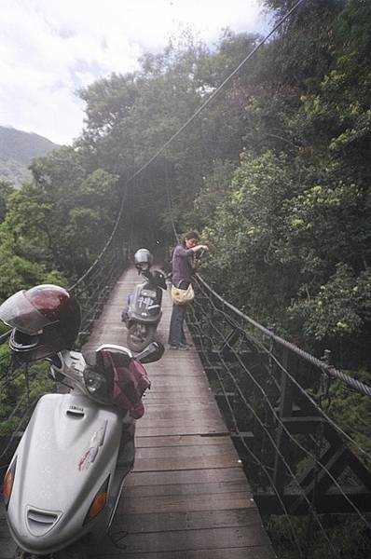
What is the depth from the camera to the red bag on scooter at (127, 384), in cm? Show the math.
Opposite edges: (112, 351), (137, 419)
Actual size across the view: about 30.8 cm
Apparent size = sqrt((137 - 112)^2 + (419 - 351)^2) = 72 px
Focal length: about 420 px
Distance from the camera = focal length * actual size / apparent size = 420 * 30.8 / 72 = 179.7 cm
